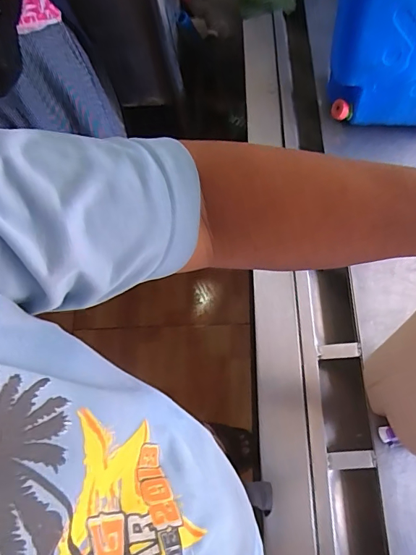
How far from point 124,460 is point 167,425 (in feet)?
0.22

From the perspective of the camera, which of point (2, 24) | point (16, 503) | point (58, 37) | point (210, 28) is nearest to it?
point (16, 503)

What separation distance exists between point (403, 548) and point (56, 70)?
105.1cm

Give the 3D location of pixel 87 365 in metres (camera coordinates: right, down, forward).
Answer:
(-0.079, 0.059, 0.295)

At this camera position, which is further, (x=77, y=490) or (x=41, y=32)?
(x=41, y=32)

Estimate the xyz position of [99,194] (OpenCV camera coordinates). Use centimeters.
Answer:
(-5.5, -4.4, 22.5)

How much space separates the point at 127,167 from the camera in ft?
0.79

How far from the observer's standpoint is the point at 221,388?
138.4cm

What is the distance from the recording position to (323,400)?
28.17 inches

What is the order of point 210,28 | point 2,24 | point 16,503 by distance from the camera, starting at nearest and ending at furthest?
point 16,503 < point 2,24 < point 210,28

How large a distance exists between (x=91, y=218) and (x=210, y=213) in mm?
79

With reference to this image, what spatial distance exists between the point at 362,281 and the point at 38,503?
683mm

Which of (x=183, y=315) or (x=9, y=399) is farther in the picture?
(x=183, y=315)

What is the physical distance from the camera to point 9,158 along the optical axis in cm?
21.1

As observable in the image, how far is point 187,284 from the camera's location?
1.48 m

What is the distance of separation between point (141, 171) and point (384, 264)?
25.05 inches

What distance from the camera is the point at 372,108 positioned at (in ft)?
2.80

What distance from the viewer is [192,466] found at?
34.8 cm

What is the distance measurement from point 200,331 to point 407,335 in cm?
103.3

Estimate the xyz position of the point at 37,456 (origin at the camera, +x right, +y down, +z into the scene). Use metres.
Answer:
(-0.079, 0.084, 0.210)

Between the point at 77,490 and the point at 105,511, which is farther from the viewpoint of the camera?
the point at 105,511

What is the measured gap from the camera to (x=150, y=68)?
114.1cm

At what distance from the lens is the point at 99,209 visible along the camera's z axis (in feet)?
0.74
